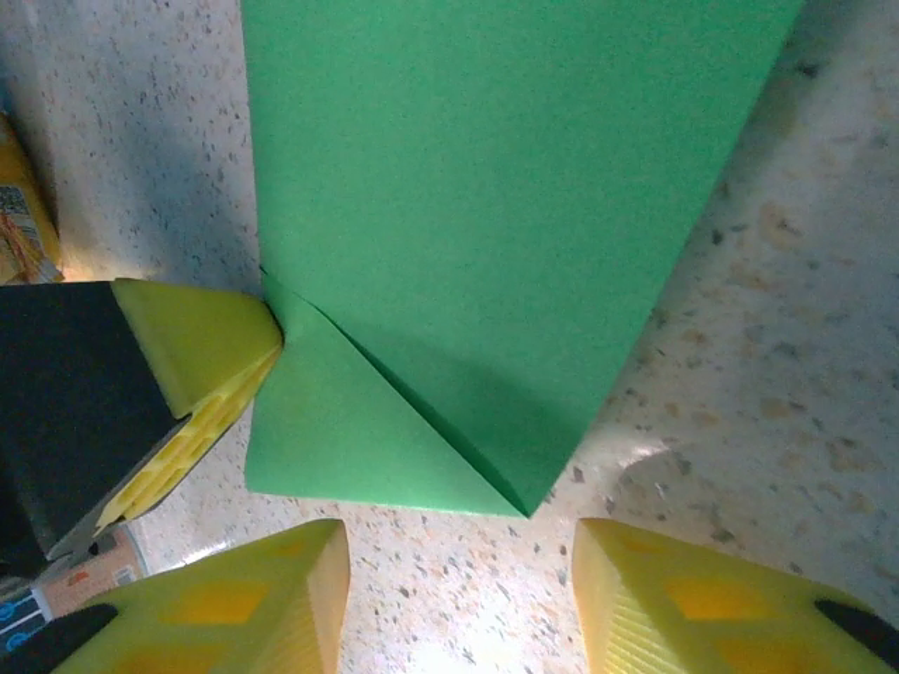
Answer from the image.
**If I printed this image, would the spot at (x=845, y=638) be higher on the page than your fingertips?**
no

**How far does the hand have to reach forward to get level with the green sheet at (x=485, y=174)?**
23 mm

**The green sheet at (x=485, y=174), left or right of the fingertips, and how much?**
right 4 mm

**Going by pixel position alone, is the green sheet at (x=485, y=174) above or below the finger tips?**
above

